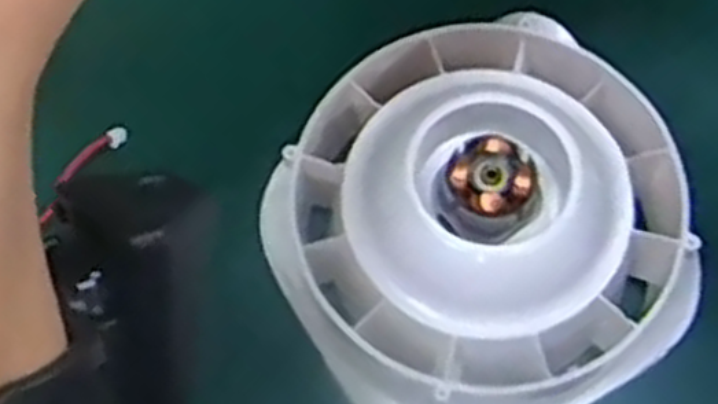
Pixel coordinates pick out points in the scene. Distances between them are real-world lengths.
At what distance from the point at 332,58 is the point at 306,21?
0.77 inches

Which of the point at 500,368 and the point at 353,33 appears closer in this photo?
the point at 500,368

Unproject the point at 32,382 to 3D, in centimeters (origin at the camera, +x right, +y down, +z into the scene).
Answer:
(-6.0, 3.3, 20.0)

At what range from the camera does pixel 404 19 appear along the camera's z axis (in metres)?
0.472

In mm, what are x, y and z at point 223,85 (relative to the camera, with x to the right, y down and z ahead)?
(-60, -51, 480)

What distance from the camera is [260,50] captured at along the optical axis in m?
0.478

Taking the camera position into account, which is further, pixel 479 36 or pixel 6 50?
pixel 479 36

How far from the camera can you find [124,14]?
467mm

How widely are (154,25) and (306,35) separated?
66 mm

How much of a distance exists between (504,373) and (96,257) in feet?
0.525

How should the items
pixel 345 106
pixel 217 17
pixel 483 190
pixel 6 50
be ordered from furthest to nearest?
pixel 217 17, pixel 345 106, pixel 483 190, pixel 6 50

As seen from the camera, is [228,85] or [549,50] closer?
[549,50]

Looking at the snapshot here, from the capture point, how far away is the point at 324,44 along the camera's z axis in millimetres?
477

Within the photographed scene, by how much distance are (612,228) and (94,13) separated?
23.9cm

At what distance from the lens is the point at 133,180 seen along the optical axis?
0.844 feet

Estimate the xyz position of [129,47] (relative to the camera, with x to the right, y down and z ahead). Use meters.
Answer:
(-0.099, -0.066, 0.470)

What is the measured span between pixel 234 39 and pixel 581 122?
0.175m

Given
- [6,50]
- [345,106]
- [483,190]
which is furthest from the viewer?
[345,106]

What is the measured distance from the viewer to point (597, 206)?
1.173 ft

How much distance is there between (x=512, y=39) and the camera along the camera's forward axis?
383 millimetres

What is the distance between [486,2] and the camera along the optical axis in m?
0.461

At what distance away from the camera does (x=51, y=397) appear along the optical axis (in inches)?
7.95

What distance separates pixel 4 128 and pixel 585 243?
22.2 cm
